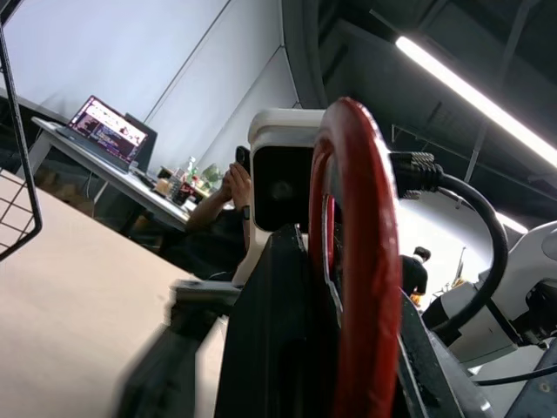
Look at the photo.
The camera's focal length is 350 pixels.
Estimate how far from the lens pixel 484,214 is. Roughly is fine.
Close to 0.14 m.
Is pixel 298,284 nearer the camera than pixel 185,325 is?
yes
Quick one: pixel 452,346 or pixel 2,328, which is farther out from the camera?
Looks like pixel 452,346.
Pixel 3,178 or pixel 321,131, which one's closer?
Pixel 321,131 is in front.
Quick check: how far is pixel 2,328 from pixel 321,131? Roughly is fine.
Roughly 0.27 m.
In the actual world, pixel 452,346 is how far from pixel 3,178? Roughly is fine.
My estimate is 0.58 m.
